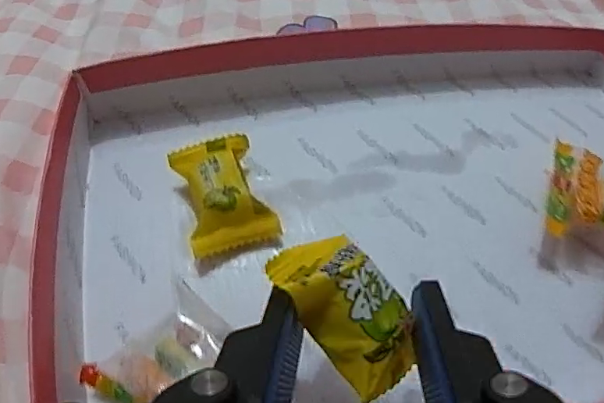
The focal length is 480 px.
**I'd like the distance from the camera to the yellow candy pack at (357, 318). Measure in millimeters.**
approx. 105 millimeters

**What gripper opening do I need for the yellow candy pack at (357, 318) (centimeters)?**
approx. 2.2 centimeters

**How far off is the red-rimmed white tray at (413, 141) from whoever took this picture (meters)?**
approx. 0.210 meters

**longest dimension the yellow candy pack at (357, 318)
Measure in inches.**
approx. 1.6 inches

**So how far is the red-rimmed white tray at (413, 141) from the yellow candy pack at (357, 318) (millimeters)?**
approx. 118 millimeters

